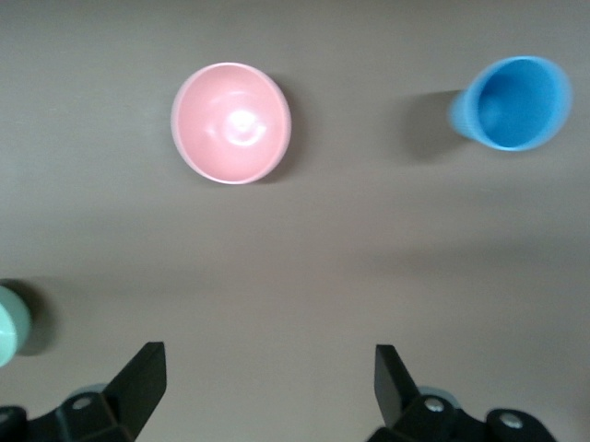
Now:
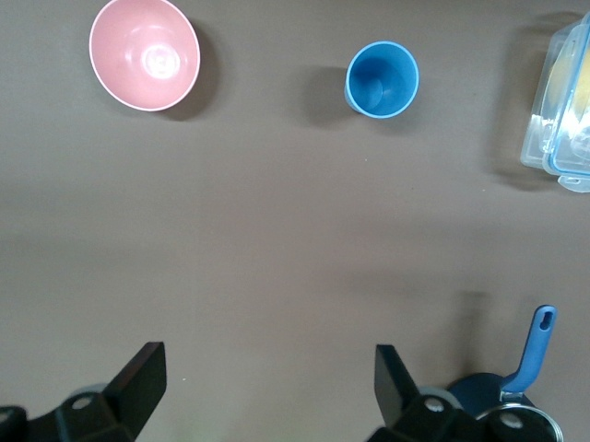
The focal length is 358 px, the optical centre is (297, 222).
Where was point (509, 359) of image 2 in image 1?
out of view
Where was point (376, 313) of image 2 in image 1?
[522, 362]
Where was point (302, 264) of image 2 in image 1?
[425, 317]
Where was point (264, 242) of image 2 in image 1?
[378, 298]
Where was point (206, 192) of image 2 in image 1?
[308, 254]
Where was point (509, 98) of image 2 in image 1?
out of view
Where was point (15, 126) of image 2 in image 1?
[111, 217]
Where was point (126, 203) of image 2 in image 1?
[226, 277]
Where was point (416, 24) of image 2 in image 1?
[530, 19]
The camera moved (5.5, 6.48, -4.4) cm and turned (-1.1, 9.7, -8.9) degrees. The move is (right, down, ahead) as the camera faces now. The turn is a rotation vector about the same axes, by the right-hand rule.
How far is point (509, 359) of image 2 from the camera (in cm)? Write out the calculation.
Same point in image 1: out of view, so can't triangulate
Depth ≈ 53.9 cm
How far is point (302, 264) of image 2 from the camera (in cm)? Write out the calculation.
Same point in image 1: (425, 317)
Lens distortion: small
With the camera's turn undone = (425, 317) rotated by (1.1, -9.7, 8.9) degrees = (345, 319)
Disparity in y = 319 - 264 = 55 px
Pixels from centre = 319 - 222 = 97 px
Depth = (focal length × move down - pixels from centre × move ahead) / disparity = (358 × 6.48 - 97 × (-4.4)) / 55 = (2319.84 - (-426.8)) / 55 = 2746.64 / 55 = 49.9 cm
